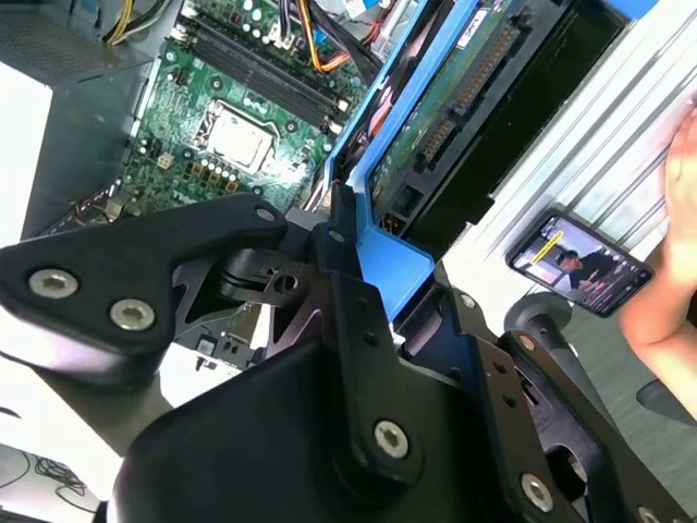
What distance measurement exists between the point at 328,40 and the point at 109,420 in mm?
334

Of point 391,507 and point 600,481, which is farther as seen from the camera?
point 600,481

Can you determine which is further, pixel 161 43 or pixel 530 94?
pixel 161 43

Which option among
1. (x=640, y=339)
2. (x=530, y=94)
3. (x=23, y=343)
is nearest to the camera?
(x=23, y=343)

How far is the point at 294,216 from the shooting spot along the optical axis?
12.7 cm

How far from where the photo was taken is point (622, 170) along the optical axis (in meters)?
0.435

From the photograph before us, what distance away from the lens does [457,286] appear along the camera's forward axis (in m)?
0.510

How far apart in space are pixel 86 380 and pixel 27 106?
27.2cm

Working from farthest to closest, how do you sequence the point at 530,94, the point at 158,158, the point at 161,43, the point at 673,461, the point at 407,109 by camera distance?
the point at 673,461 > the point at 158,158 > the point at 161,43 > the point at 407,109 > the point at 530,94

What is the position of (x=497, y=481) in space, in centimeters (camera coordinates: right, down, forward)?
(2.4, 3.6, 6.8)

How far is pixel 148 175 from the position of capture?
1.411 ft

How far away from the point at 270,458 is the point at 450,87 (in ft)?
0.345

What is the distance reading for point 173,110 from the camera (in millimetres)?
395

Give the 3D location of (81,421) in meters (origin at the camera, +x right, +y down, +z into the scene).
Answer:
(-0.038, 0.023, 0.061)

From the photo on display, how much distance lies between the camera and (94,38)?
0.351m

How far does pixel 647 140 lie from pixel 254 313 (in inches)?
16.69

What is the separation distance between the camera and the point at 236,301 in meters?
0.107

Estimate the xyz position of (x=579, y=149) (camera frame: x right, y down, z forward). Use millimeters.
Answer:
(232, -109, 426)

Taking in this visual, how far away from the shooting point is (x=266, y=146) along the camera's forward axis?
1.336ft

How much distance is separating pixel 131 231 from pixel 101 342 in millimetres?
27

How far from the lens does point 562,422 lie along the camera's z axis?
0.099 meters

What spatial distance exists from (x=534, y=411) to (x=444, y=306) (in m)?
0.035

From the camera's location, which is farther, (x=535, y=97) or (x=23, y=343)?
(x=535, y=97)
